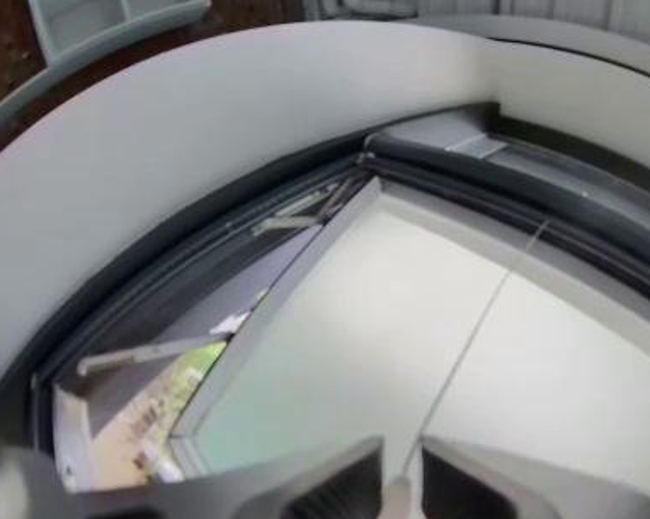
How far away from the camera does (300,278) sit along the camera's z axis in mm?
574

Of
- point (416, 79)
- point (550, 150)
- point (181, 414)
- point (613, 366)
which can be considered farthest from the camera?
point (550, 150)

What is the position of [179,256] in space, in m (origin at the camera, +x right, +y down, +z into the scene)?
(-0.235, -0.012, 0.413)

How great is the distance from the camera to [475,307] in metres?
0.37

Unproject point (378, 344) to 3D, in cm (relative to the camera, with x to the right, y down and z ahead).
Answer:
(8.9, 14.6, 41.7)

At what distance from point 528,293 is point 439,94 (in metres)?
0.70

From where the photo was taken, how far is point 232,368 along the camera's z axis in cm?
54.1

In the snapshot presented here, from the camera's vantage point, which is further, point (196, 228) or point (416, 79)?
point (416, 79)

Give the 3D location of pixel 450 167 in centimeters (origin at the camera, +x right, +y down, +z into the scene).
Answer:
(21.5, -17.5, 42.5)

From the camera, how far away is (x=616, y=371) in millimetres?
195

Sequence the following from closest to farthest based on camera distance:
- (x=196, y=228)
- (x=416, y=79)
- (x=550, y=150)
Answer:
(x=196, y=228)
(x=416, y=79)
(x=550, y=150)

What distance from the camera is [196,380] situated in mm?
1829

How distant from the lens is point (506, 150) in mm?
878

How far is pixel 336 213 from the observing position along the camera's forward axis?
0.57 m

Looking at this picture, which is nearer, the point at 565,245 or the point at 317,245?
the point at 565,245

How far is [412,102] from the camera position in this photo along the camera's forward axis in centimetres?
68.0

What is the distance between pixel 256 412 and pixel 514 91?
1.35 meters

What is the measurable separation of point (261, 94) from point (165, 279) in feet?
1.17

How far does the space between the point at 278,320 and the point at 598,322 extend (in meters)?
0.61

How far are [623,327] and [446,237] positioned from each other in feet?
1.19

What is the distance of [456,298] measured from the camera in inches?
15.49

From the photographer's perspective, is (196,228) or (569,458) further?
(196,228)

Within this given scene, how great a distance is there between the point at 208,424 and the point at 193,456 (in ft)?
0.27
